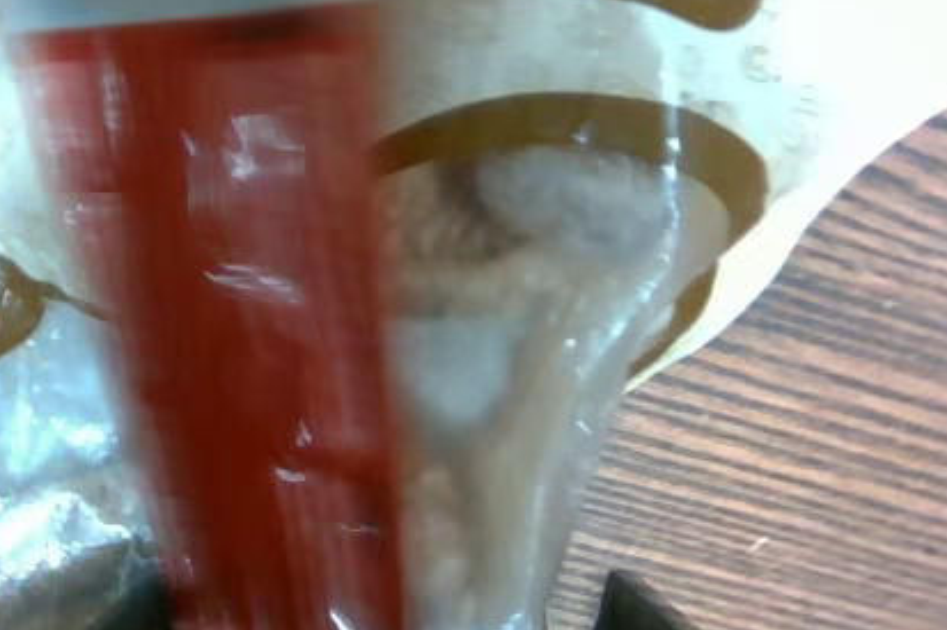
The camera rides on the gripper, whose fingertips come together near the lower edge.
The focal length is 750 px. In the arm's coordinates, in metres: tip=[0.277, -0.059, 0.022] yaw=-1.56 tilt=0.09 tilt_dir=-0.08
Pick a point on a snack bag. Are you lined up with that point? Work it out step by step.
Snack bag: at (650, 85)
Going straight down, the gripper lands at: (372, 614)
Gap right in the picture: about 0.036 m
Gap up in the picture: about 0.065 m
Picture right, in the arm's axes = (cos(yaw), sin(yaw)) = (cos(-1.56), sin(-1.56)) = (0.011, -1.000)
Picture up, in the arm's axes = (-sin(yaw), cos(yaw)) = (1.000, 0.011)
Move = gap right * picture right + gap up * picture up = 0.036 * (0.011, -1.000) + 0.065 * (1.000, 0.011) = (0.065, -0.035) m
Target = tip + move = (0.277, -0.059) + (0.065, -0.035) = (0.342, -0.094) m
Length of the move = sqrt(0.065^2 + (-0.035)^2) = 0.074 m
Lined up (within 0.02 m)? 0.074 >= 0.02, so no
